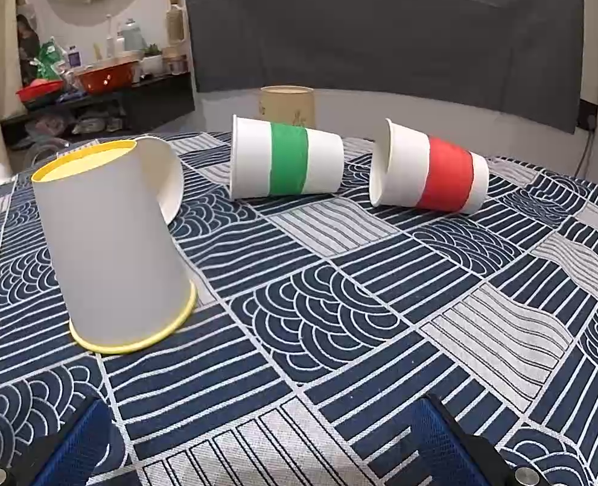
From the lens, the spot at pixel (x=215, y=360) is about 6 in away.
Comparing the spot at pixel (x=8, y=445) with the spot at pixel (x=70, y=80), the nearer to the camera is the spot at pixel (x=8, y=445).
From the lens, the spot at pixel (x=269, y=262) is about 9 in away.
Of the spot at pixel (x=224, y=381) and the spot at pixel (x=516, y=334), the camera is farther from the spot at pixel (x=516, y=334).
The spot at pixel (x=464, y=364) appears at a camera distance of 6 in.
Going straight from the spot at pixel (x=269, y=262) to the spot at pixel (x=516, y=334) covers 6 in.
